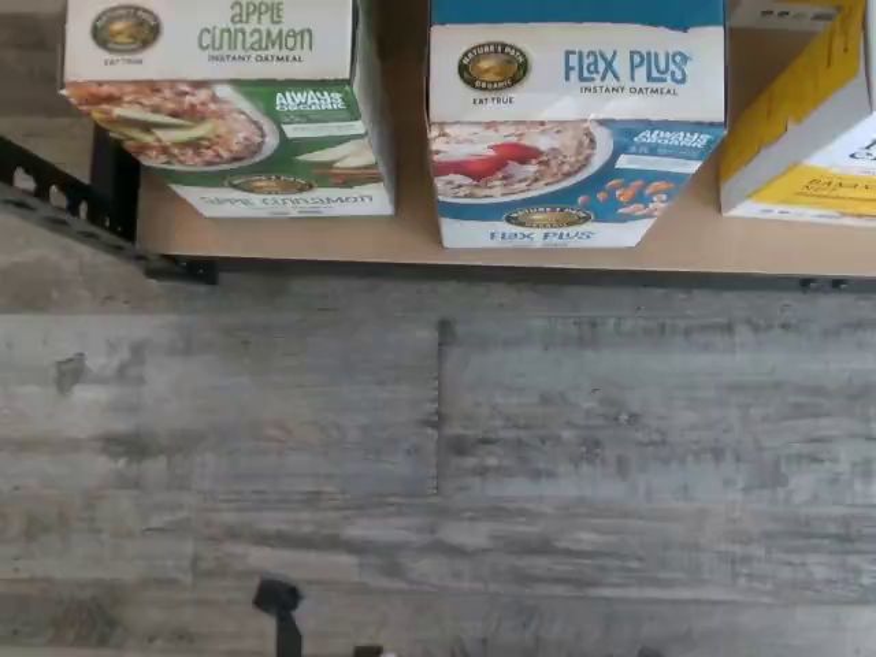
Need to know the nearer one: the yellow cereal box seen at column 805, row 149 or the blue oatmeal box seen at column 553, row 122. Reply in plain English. The blue oatmeal box, it seems.
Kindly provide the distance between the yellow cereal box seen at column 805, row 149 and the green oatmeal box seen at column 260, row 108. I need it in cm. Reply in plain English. Somewhere around 26.2 centimeters.
